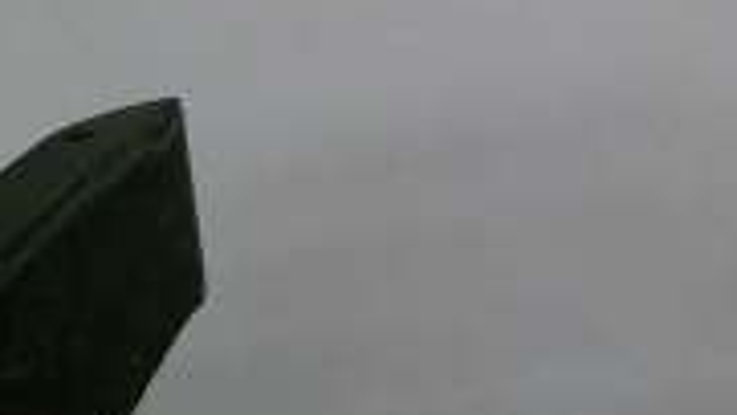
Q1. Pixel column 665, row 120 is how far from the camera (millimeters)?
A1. Approximately 151 millimeters.

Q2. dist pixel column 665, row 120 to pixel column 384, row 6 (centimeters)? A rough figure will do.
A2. Approximately 6 centimeters.

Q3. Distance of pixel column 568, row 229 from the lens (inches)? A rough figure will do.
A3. Approximately 6 inches.

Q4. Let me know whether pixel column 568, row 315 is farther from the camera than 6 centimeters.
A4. Yes.

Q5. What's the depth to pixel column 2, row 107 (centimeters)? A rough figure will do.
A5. Approximately 19 centimeters.

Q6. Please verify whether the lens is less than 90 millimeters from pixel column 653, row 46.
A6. No.

